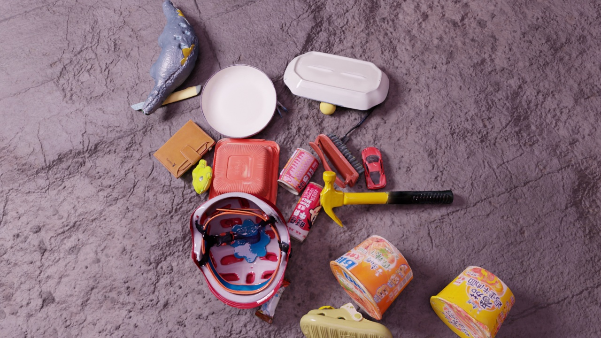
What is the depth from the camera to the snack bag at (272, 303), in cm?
94.8
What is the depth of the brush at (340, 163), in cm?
101.7
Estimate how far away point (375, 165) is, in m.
1.005
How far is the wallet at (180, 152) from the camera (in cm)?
106.6
